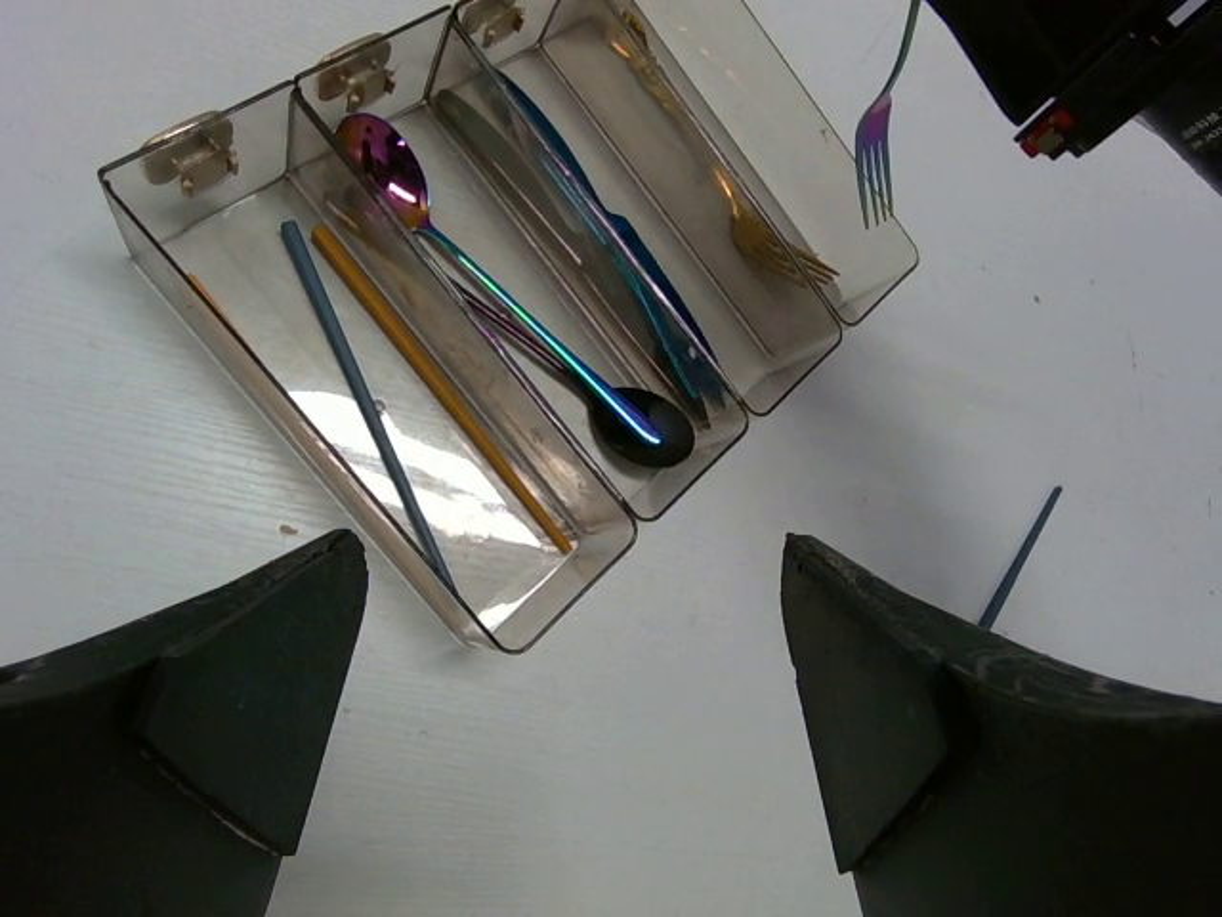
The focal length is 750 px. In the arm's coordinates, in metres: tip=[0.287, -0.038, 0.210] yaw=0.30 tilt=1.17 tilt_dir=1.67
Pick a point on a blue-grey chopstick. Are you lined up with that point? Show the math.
Blue-grey chopstick: pixel (291, 230)
Where the gripper would land, going straight down: (389, 601)
Gap right in the picture ≈ -0.057 m
Gap up in the picture ≈ 0.160 m
Picture right, in the arm's axes = (cos(yaw), sin(yaw)) = (cos(0.30), sin(0.30)) = (0.955, 0.296)
Picture up, in the arm's axes = (-sin(yaw), cos(yaw)) = (-0.296, 0.955)
Move = gap right × picture right + gap up × picture up = -0.057 × (0.955, 0.296) + 0.160 × (-0.296, 0.955) = (-0.102, 0.136) m
Target = tip + move = (0.287, -0.038) + (-0.102, 0.136) = (0.185, 0.098) m
Distance to move = √((-0.102)² + 0.136²) = 0.170 m
Lined up (within 0.02 m)? 0.170 ≥ 0.02, so no
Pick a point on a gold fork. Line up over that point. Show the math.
Gold fork: pixel (757, 239)
Where the gripper would land, going straight down: (389, 601)
Gap right in the picture ≈ 0.191 m
Gap up in the picture ≈ 0.213 m
Picture right, in the arm's axes = (cos(yaw), sin(yaw)) = (cos(0.30), sin(0.30)) = (0.955, 0.296)
Picture up, in the arm's axes = (-sin(yaw), cos(yaw)) = (-0.296, 0.955)
Move = gap right × picture right + gap up × picture up = 0.191 × (0.955, 0.296) + 0.213 × (-0.296, 0.955) = (0.119, 0.260) m
Target = tip + move = (0.287, -0.038) + (0.119, 0.260) = (0.406, 0.222) m
Distance to move = √(0.119² + 0.260²) = 0.286 m
Lined up to begin with (within 0.02 m)? 0.286 ≥ 0.02, so no
